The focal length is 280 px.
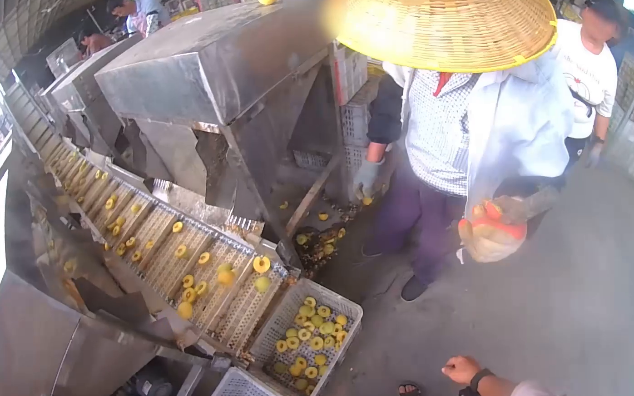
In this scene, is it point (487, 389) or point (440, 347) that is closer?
point (487, 389)

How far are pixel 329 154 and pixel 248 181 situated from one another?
0.65 metres

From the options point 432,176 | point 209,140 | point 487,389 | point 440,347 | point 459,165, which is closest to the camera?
point 487,389

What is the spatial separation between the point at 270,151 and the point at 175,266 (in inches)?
27.22

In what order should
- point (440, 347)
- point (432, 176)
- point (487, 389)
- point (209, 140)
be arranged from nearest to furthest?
point (487, 389) < point (432, 176) < point (209, 140) < point (440, 347)

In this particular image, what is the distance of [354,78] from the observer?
129.6cm

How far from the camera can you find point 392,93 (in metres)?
0.80

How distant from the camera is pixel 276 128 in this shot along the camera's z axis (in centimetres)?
93.9

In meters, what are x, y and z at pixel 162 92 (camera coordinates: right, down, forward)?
(-0.479, -0.331, 0.722)

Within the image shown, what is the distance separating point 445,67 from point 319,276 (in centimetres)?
146.8

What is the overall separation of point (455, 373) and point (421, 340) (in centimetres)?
76.4

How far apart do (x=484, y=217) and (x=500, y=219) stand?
2.9 centimetres

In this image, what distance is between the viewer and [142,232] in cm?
130.6

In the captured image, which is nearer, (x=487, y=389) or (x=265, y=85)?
(x=487, y=389)

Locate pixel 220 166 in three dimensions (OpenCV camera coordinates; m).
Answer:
(-0.359, -0.120, 0.992)

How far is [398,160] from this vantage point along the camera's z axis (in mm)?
1355

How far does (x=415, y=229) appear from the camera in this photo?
129.9cm

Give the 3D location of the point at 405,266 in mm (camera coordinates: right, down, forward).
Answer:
(460, 355, 1364)

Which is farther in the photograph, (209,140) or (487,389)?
(209,140)

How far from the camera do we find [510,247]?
1.110 ft

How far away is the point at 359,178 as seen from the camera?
0.96 meters

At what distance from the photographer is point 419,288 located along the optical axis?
1.30 m

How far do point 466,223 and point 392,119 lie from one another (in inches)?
20.94
